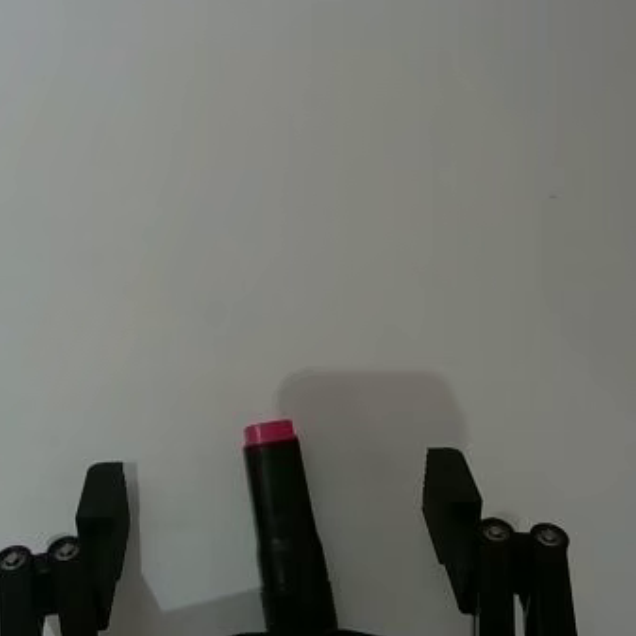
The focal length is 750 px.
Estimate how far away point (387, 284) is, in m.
0.223
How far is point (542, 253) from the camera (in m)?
0.234
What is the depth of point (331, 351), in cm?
21.3
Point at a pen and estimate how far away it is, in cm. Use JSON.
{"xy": [284, 521], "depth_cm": 17.7}
